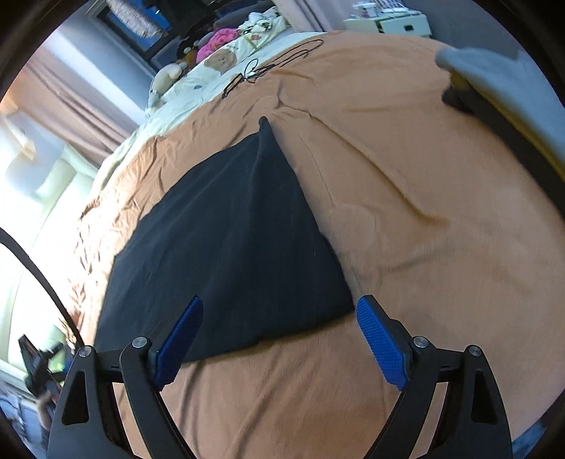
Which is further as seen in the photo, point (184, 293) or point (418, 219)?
point (184, 293)

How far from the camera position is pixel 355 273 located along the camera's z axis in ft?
0.606

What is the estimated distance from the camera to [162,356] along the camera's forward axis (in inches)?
2.47

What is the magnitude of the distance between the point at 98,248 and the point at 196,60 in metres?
1.520

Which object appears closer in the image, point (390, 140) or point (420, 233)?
point (420, 233)

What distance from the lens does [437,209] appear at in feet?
0.546

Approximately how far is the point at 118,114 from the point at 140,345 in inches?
69.85

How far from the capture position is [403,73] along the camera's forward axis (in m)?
0.267

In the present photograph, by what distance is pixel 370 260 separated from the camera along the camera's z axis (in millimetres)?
183

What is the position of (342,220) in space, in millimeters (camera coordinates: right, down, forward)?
(59, -21, 217)

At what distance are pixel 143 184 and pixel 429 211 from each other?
0.817 m

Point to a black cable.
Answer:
[268,67]

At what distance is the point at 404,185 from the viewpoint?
0.196 meters

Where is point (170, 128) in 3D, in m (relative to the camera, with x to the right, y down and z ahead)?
(-0.487, -0.487, 0.790)

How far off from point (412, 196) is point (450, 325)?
0.123 m

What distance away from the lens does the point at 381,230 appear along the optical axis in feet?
0.625

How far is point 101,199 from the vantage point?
2.809 feet

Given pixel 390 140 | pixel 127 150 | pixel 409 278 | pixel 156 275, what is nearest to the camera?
pixel 409 278
